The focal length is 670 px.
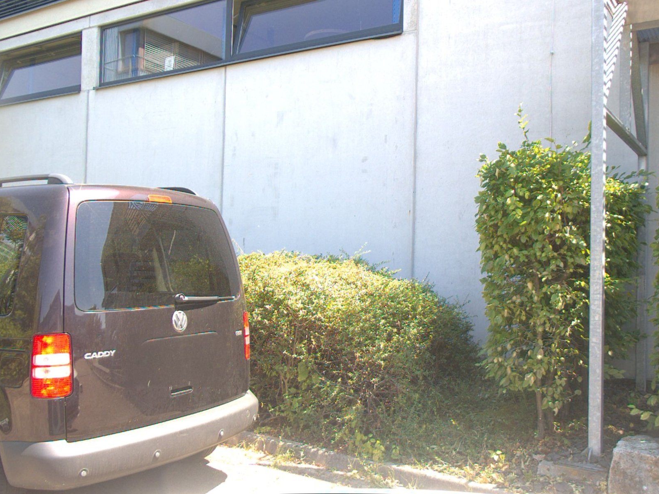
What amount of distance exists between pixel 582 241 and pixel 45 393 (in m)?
3.60

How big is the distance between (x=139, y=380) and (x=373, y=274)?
136 inches

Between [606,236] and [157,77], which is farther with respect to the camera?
[157,77]

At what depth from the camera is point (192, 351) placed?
383 centimetres

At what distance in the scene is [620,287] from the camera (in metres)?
4.74

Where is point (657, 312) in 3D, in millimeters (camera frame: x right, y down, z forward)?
(1995, 381, 4041)

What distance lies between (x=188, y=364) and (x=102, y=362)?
24.4 inches

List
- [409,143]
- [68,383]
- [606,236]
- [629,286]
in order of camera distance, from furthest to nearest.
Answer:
1. [409,143]
2. [629,286]
3. [606,236]
4. [68,383]

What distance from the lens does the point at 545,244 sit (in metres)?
4.41

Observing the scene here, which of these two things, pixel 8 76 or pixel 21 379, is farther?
pixel 8 76

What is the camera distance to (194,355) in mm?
3813

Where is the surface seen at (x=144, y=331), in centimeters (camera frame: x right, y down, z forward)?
(-100, 44, 362)

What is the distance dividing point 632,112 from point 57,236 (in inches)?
166

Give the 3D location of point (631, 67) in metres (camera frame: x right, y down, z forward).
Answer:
(2.35, -1.33, 5.16)

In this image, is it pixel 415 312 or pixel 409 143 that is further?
pixel 409 143

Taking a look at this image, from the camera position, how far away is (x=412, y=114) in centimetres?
748

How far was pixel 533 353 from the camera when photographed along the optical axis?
5372 millimetres

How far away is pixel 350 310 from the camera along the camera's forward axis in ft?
16.7

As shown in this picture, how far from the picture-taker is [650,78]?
5.99 m

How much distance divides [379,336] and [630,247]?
2.07m

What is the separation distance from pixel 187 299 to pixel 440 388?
9.00ft

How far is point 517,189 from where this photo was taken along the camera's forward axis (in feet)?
14.6

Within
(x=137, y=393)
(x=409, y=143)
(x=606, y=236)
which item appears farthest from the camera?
(x=409, y=143)
